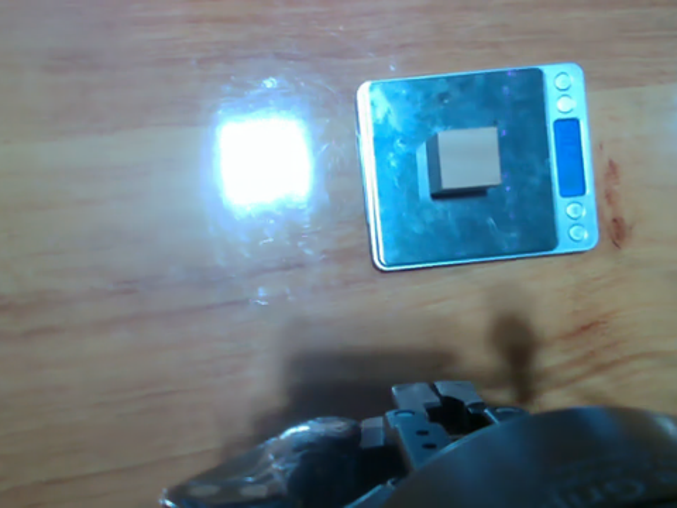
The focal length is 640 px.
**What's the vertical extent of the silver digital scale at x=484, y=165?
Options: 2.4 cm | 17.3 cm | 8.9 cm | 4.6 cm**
4.6 cm

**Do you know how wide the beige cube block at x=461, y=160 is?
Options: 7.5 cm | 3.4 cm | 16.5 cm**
3.4 cm

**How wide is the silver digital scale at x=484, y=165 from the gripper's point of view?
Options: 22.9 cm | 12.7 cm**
12.7 cm

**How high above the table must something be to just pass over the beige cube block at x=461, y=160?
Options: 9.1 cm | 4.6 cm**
4.6 cm

